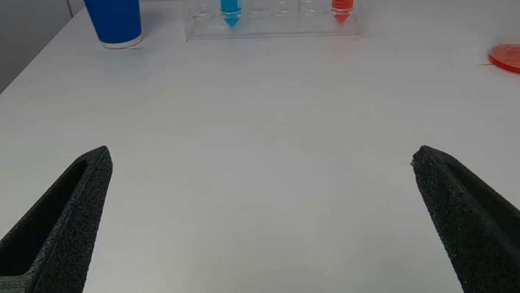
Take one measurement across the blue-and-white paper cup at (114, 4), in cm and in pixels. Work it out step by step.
Physical size ≈ 6.6 cm
Opposite edges: (86, 7), (139, 3)
Size in the image = √((139 − 86)² + (7 − 3)²) = 53 px
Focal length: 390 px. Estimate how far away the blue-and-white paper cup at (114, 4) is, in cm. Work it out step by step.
Distance from the camera = focal length × physical size / size in the image = 390 × 6.6 / 53 = 48.6 cm
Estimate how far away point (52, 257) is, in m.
0.080
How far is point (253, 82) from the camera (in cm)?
42.9
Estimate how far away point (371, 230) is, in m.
0.263
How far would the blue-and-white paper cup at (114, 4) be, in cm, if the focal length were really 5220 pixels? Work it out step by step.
Distance from the camera = focal length × physical size / size in the image = 5220 × 6.6 / 53 = 650.0 cm
